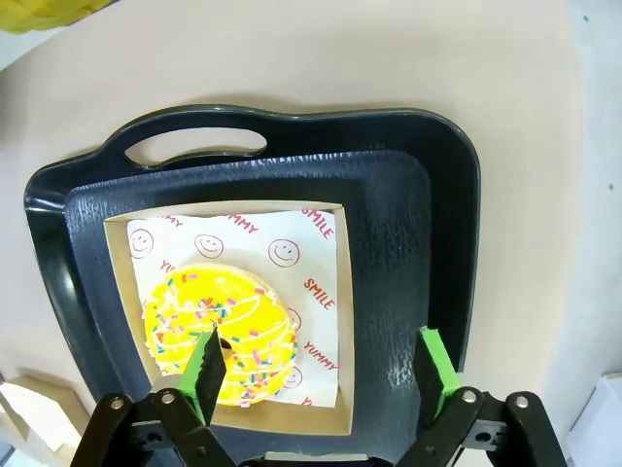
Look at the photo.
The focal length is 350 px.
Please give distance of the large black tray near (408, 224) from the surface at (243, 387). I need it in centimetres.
13.2cm.

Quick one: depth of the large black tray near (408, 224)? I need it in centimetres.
18.5cm.

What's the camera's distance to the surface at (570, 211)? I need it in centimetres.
17.1cm.

